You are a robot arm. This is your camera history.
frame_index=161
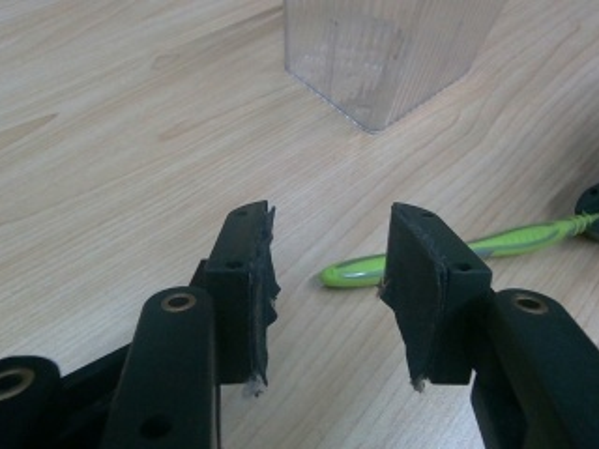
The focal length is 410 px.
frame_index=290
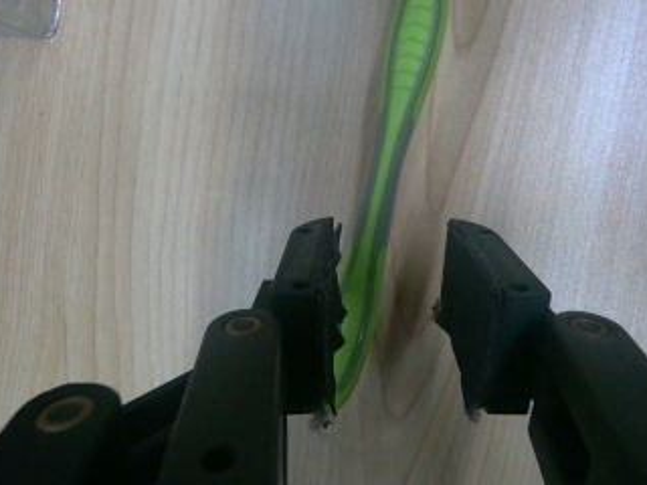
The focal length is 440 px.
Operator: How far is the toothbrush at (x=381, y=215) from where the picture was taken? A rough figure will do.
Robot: About 13cm.
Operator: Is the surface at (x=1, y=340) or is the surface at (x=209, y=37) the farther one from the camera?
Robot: The surface at (x=1, y=340).
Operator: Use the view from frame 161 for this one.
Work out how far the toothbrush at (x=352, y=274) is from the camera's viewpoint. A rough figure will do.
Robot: About 18cm.
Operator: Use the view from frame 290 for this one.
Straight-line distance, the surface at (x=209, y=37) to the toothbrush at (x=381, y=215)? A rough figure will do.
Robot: About 9cm.
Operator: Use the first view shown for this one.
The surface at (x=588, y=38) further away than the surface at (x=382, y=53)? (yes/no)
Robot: Yes.
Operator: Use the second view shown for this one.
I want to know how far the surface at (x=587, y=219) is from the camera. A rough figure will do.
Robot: About 12cm.
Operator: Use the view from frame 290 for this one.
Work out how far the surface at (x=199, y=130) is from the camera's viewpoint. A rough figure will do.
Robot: About 16cm.
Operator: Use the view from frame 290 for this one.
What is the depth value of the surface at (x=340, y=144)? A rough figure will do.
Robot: About 14cm.
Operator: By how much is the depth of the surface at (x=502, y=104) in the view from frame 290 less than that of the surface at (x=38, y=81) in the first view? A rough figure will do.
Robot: 11cm.
